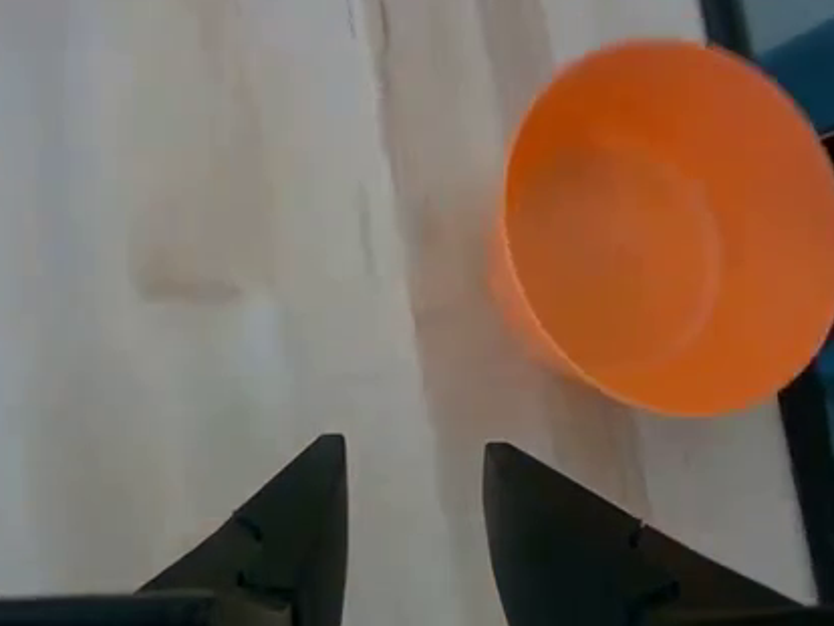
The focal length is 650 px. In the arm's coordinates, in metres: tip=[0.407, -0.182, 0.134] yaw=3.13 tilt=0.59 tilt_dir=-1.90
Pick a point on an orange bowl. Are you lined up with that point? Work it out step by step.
Orange bowl: pixel (669, 266)
Where the gripper would land: (327, 481)
Gap right in the picture ≈ 0.130 m
Gap up in the picture ≈ 0.081 m
Picture right, in the arm's axes = (cos(yaw), sin(yaw)) = (cos(3.13), sin(3.13)) = (-1.000, 0.012)
Picture up, in the arm's axes = (-sin(yaw), cos(yaw)) = (-0.012, -1.000)
Move = gap right × picture right + gap up × picture up = 0.130 × (-1.000, 0.012) + 0.081 × (-0.012, -1.000) = (-0.131, -0.079) m
New position = tip + move = (0.407, -0.182) + (-0.131, -0.079) = (0.276, -0.261) m
Length of the move = √((-0.131)² + (-0.079)²) = 0.153 m
Lined up (within 0.02 m)? 0.153 ≥ 0.02, so no
